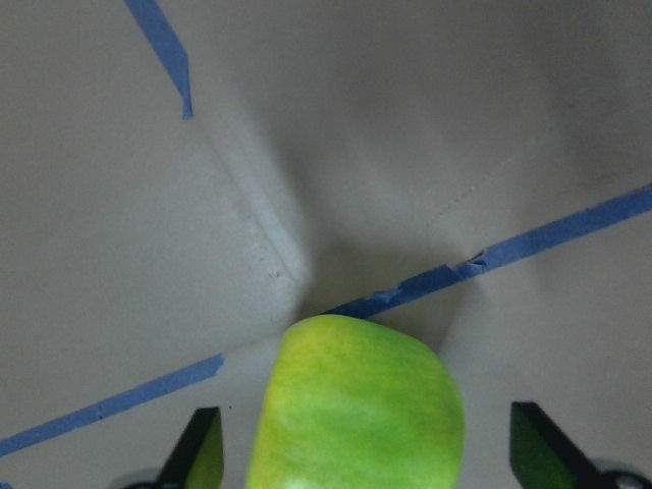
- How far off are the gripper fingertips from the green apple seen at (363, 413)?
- 14mm
